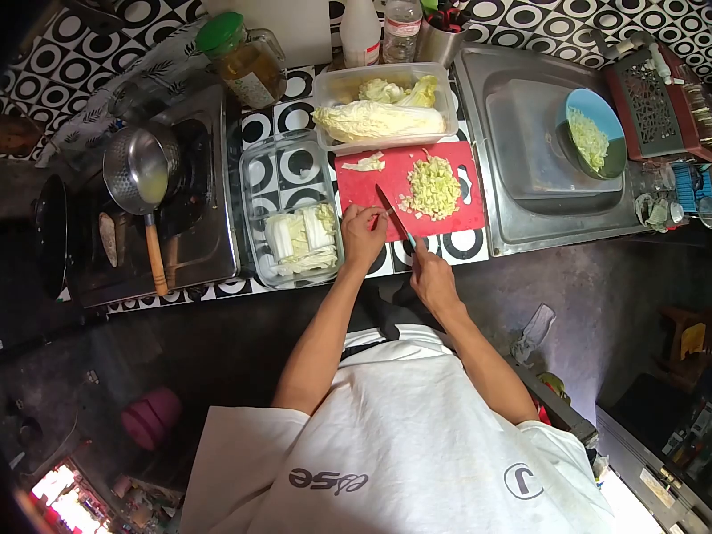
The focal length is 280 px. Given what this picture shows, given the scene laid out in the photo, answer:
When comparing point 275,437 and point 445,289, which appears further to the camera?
point 445,289

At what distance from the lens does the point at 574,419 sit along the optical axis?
662mm

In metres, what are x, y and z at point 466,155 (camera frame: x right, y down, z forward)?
(0.221, -0.230, 0.495)

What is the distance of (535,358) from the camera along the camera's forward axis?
134.2 centimetres

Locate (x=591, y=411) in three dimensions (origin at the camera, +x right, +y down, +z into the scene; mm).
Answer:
(1836, 1167, 1324)

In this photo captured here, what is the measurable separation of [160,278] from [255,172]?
281 mm

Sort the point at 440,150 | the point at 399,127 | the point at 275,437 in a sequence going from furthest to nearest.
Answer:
the point at 440,150 → the point at 399,127 → the point at 275,437

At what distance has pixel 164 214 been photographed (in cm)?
41.2

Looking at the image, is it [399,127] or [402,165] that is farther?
[402,165]

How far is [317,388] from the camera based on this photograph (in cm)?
35.3

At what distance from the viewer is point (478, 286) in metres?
1.336

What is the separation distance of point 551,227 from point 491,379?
1.241ft

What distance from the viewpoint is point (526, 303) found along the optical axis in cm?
132.8

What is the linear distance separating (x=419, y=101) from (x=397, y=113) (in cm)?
11.9

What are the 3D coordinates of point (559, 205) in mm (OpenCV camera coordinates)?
(538, -167, 572)

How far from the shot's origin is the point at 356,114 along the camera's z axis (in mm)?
366

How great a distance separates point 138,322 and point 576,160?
2.350m

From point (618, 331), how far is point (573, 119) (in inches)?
74.38

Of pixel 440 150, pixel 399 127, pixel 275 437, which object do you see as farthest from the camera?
pixel 440 150

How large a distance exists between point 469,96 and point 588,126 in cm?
28.5

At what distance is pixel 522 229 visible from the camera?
497 mm

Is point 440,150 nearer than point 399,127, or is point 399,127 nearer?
point 399,127

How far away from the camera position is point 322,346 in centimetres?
37.9
